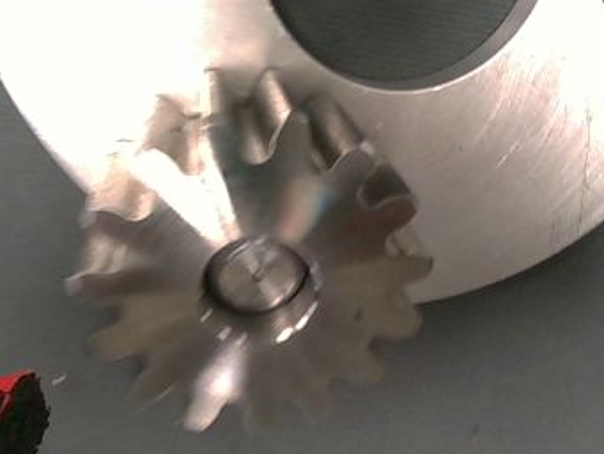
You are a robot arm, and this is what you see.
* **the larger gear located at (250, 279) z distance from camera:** 96 millimeters
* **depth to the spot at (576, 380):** 164 millimeters
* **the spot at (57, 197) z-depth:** 123 millimeters
